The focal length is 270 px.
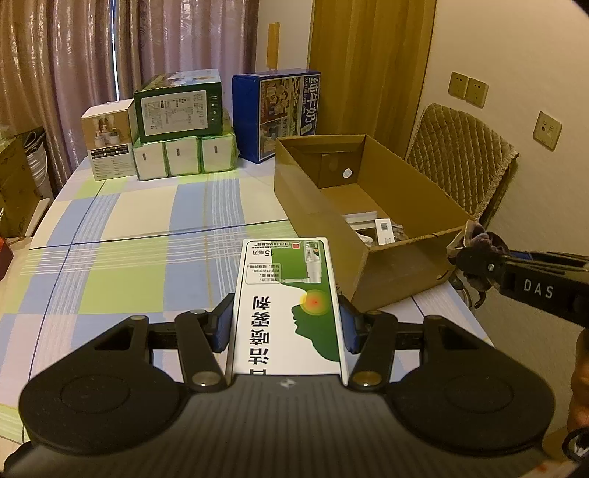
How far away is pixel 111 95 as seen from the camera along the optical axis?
1.186 meters

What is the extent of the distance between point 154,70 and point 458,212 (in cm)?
158.3

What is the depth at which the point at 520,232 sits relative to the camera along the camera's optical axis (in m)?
0.639

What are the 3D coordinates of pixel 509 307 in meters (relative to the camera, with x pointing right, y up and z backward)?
(0.751, -0.250, -0.686)

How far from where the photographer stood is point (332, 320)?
12.5cm

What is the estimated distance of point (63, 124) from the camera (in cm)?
114.6

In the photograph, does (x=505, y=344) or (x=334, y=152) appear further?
(x=505, y=344)

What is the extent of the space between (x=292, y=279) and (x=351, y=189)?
52.2cm

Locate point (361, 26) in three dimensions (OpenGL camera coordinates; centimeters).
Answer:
(24.2, 68.6, -69.8)

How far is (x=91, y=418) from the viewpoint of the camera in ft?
0.121

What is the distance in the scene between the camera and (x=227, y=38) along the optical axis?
125.0cm

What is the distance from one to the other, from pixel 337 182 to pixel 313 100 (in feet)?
1.046

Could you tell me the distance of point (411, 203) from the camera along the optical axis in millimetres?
489

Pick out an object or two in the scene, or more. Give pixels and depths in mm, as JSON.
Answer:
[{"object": "bench", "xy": [147, 228], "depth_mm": 485}, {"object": "cardboard carton", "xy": [401, 257], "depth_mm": 309}, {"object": "white-green medicine box", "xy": [289, 305], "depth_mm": 134}]

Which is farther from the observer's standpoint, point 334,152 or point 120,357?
point 334,152

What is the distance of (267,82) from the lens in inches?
22.98

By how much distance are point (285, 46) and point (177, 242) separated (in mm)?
888

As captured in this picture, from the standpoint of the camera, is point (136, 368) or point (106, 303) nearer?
point (136, 368)
